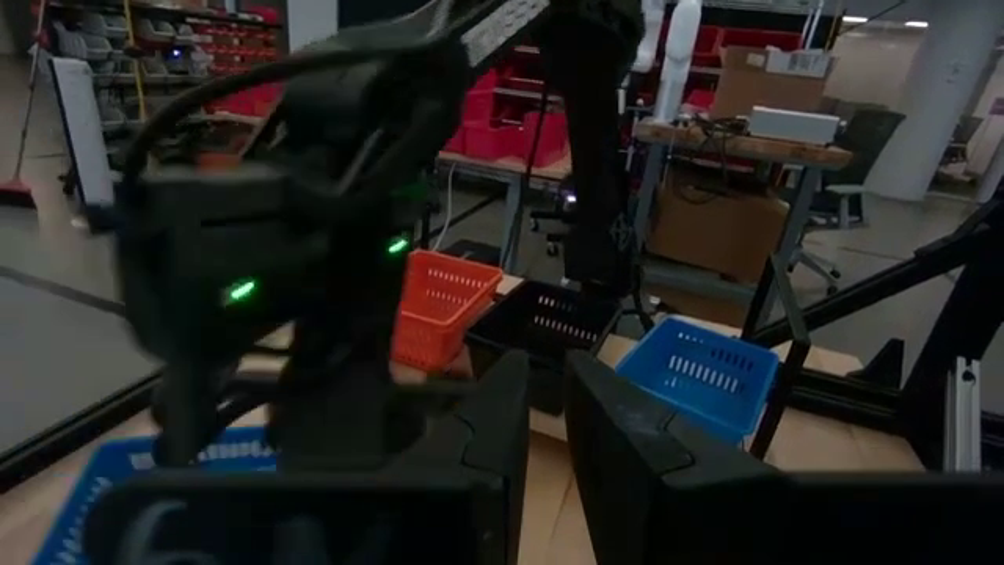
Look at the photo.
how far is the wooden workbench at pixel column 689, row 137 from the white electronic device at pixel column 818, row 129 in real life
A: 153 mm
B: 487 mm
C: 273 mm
B: 487 mm
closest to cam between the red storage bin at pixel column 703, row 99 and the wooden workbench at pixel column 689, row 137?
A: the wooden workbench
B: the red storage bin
A: the wooden workbench
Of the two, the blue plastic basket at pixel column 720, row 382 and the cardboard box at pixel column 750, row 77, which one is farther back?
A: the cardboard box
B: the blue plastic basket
A: the cardboard box
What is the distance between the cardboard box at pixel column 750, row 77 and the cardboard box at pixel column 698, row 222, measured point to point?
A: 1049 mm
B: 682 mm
B: 682 mm
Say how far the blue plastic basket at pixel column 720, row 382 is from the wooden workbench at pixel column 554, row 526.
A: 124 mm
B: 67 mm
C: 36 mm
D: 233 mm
D: 233 mm
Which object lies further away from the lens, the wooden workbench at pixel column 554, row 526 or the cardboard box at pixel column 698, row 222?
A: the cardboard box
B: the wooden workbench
A: the cardboard box
